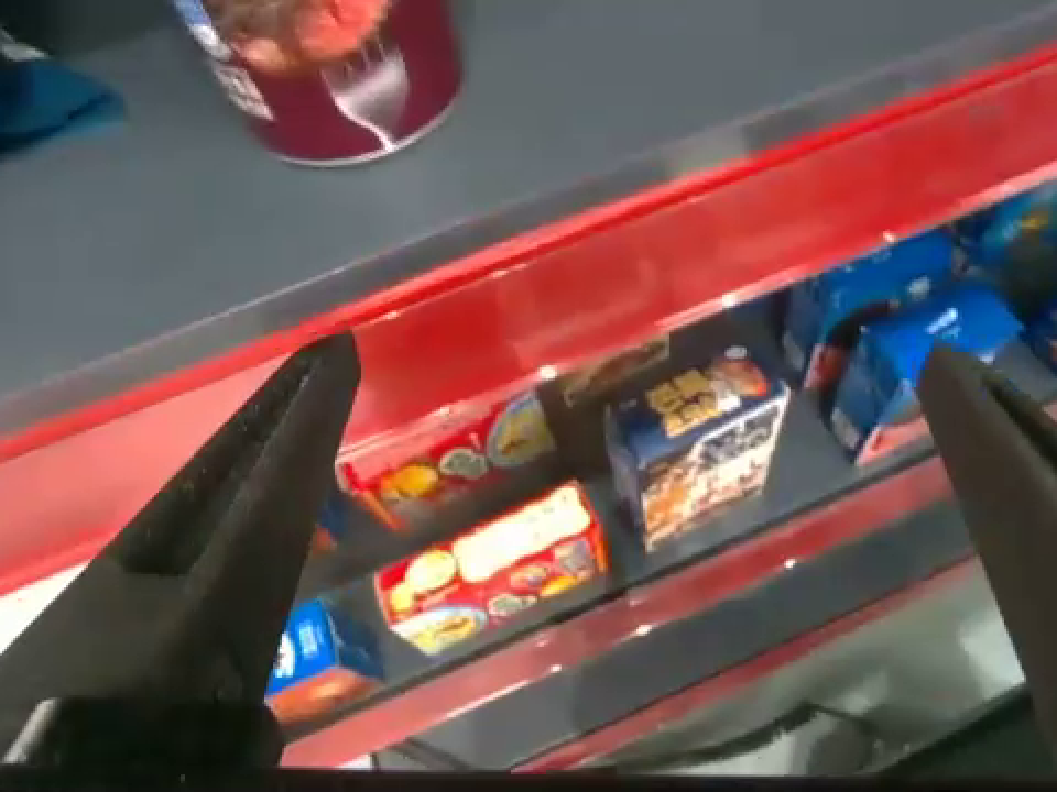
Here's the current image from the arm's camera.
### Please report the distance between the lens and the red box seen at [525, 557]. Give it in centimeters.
It's roughly 44.8 cm from the lens.

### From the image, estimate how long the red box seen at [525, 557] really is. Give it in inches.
I make the red box seen at [525, 557] about 5.7 in.

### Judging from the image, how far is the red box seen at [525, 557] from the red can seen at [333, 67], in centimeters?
33.1 cm or so.

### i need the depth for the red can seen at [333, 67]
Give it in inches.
Close to 6.6 in.

